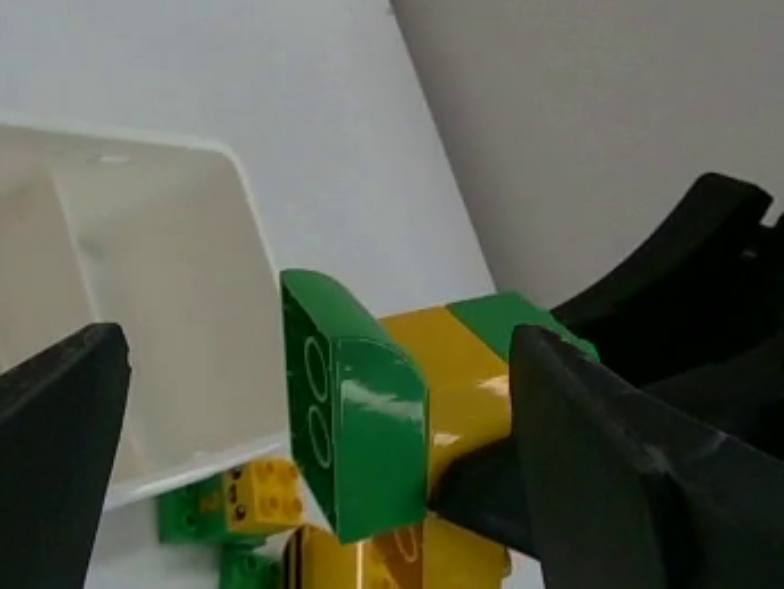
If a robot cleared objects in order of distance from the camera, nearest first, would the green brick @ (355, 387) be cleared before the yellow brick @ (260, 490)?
yes
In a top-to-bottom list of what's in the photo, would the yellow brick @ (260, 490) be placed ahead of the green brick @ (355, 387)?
no
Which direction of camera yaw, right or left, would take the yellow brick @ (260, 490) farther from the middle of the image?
right
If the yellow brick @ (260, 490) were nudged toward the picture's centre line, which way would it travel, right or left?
right
